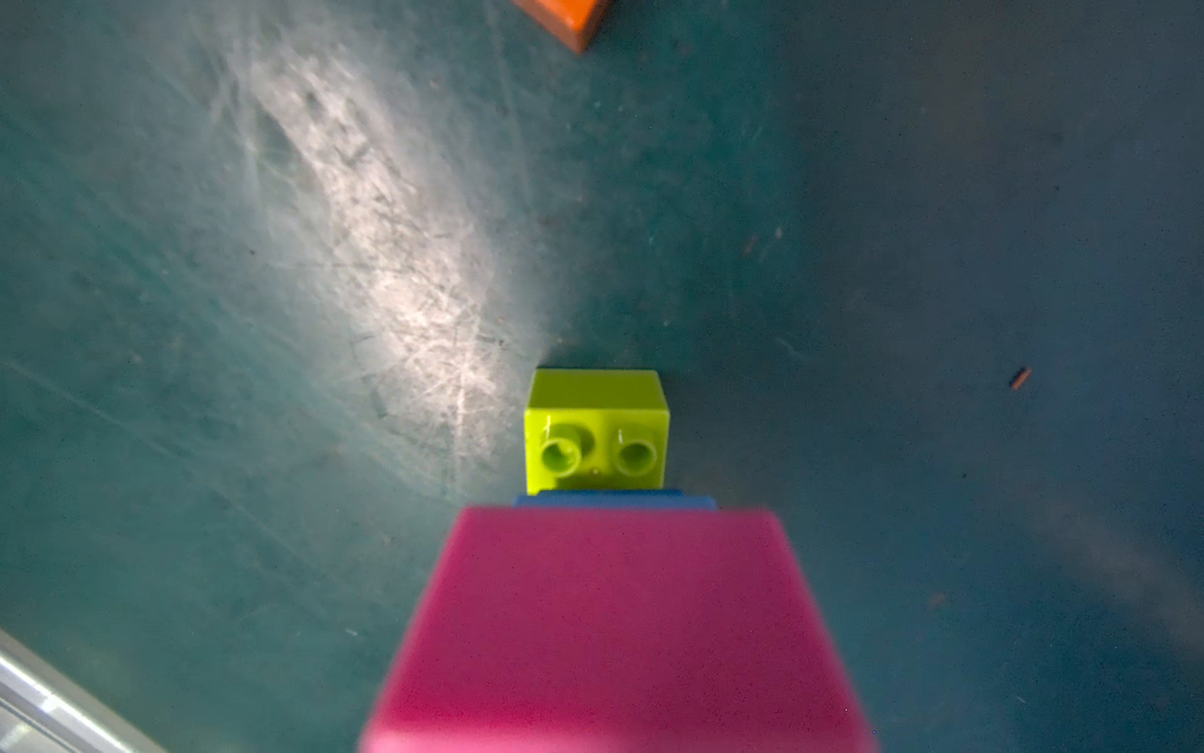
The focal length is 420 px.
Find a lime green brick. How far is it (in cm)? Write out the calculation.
Location: (596, 421)
Opposite edges: (524, 431), (668, 431)
Apparent size = 668 - 524 = 144 px
True size ≈ 3.1 cm
Distance = focal length · true size / apparent size = 420 · 3.1 / 144 = 9.0 cm
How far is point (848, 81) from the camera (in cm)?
8.7
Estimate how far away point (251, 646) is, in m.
0.141
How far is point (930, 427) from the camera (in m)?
0.120
